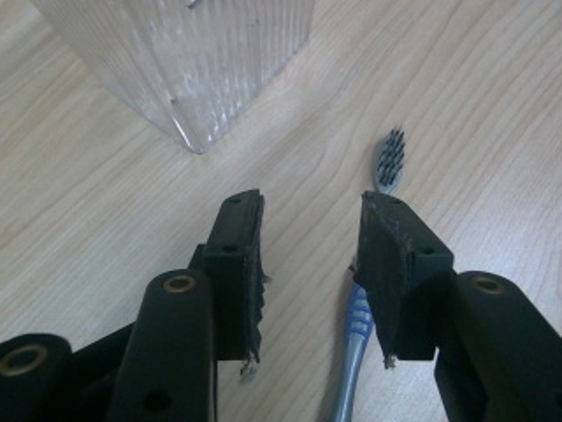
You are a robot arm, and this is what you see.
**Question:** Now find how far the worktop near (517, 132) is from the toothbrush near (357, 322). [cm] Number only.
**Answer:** 13.5

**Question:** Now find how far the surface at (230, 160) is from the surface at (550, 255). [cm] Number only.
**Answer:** 16.3

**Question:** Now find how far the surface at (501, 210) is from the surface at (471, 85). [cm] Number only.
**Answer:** 7.3

